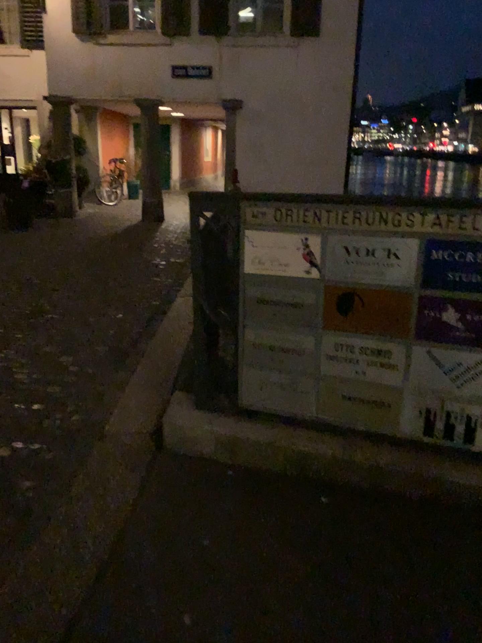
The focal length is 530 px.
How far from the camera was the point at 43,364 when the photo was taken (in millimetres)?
3650

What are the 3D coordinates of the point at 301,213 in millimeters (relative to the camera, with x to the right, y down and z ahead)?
(237, -391, 2064)

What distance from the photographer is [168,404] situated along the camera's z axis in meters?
2.69

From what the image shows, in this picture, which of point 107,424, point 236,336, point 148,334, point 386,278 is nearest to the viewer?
point 386,278

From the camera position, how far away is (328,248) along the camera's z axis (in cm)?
206

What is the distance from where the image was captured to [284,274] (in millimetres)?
2156

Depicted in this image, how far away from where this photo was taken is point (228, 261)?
2.96 m

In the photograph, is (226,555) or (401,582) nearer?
(401,582)

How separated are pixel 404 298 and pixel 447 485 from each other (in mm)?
743

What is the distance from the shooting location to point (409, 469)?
6.89 feet

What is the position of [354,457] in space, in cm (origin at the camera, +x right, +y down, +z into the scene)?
(47, 58, 218)

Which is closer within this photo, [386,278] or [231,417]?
[386,278]

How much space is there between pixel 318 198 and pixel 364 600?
1.38 meters

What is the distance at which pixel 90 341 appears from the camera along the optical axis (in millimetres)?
4164

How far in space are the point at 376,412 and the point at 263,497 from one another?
57cm

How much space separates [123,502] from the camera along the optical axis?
2186 millimetres

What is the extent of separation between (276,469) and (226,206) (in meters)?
1.13

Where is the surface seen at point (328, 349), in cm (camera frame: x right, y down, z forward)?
(36, 14, 217)

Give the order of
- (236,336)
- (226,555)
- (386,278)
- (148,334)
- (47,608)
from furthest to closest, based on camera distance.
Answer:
1. (148,334)
2. (236,336)
3. (386,278)
4. (226,555)
5. (47,608)

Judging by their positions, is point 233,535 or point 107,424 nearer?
point 233,535

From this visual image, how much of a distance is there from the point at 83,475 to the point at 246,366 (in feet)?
2.86

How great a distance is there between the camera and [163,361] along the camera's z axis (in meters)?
3.67

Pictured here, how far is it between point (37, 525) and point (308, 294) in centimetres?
141
